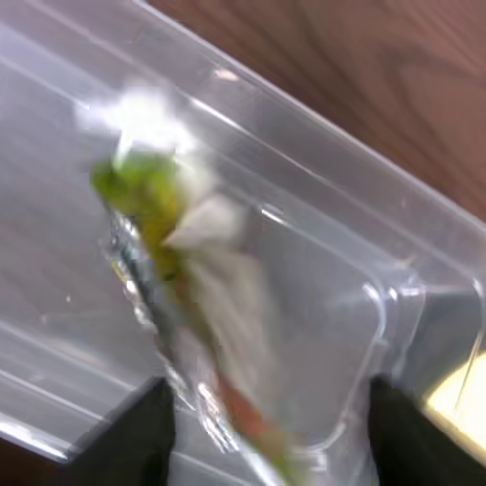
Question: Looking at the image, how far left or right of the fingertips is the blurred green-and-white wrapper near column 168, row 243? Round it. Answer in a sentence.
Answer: Lining my fingers up with the blurred green-and-white wrapper near column 168, row 243 takes a sideways move of 5 centimetres left.

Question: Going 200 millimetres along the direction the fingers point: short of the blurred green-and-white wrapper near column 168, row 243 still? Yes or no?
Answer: No

